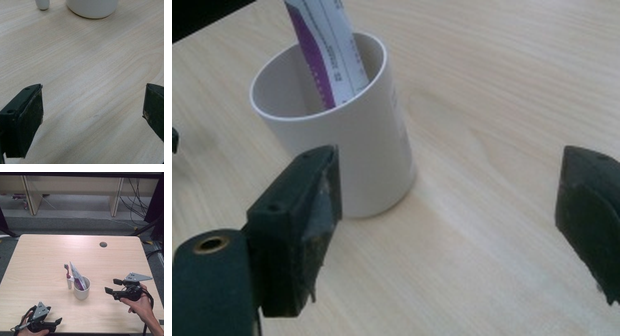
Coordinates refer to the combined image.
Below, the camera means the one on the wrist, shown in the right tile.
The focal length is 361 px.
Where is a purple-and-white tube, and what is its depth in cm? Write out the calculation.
Position in the image: (318, 12)
Edges: (295, 27), (343, 9)
Size in pixels = √((343 - 295)² + (27 - 9)²) = 51 px
True size ≈ 2.8 cm
Depth = focal length · true size / size in pixels = 361 · 2.8 / 51 = 19.8 cm
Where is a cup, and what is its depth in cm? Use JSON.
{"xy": [343, 126], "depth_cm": 17.3}
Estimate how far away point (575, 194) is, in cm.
8.9
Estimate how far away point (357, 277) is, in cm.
21.3
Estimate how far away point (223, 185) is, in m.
0.285
